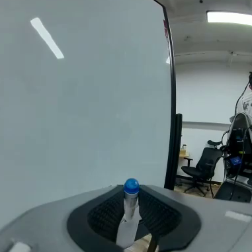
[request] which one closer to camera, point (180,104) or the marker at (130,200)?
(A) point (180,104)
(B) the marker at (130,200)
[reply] (B)
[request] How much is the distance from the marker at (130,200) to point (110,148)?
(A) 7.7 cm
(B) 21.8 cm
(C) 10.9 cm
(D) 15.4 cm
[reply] (C)
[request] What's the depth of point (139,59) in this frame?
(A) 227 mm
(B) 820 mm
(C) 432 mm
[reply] (A)
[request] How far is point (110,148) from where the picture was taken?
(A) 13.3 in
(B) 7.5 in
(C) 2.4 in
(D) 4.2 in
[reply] (B)
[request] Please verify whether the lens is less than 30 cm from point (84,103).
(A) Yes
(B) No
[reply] (A)
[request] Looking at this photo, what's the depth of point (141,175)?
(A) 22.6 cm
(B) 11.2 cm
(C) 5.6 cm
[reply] (A)
